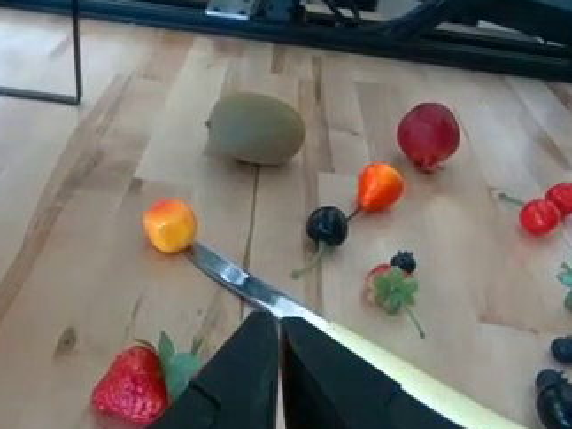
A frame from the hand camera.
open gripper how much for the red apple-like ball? 4.4 cm
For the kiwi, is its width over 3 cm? Yep
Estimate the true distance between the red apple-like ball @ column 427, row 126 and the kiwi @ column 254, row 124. 13.7 cm
